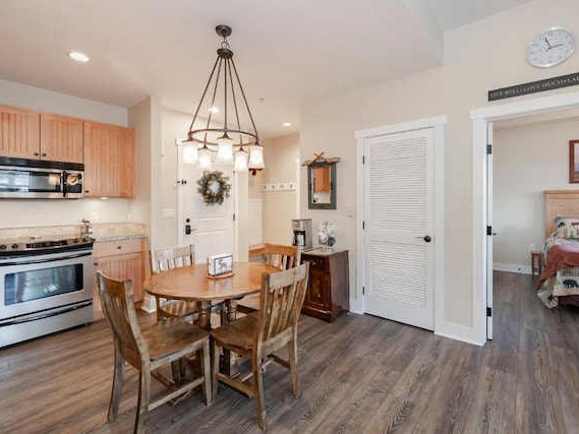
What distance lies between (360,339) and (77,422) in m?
2.25

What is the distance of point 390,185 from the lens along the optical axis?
329 cm

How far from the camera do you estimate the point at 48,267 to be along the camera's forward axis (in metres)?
3.08

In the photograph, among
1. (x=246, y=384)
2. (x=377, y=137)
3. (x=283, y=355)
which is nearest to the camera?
(x=246, y=384)

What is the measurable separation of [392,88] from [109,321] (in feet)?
10.8

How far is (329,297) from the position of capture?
11.0 feet

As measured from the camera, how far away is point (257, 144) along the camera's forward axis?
7.59ft

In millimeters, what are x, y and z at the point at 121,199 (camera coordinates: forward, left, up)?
(4219, 2297, 237)

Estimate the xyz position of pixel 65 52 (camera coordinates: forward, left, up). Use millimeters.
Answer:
(2692, 1946, 1436)

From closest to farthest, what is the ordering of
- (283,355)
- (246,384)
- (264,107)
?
(246,384) < (283,355) < (264,107)

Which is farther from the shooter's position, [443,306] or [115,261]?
[115,261]

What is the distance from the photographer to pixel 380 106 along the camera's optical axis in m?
3.33

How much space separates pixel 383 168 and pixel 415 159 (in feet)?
1.19

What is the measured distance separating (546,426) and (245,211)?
4370 millimetres

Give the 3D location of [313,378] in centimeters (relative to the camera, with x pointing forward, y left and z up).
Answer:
(229, -19, -123)

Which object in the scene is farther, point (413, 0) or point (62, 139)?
point (62, 139)

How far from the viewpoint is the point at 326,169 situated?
3.75m

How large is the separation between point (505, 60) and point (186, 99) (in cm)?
338

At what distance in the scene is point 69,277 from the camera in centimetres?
324

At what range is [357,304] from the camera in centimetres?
361

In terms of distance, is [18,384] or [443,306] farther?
[443,306]

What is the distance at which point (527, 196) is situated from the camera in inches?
209

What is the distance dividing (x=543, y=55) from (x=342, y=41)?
162 cm
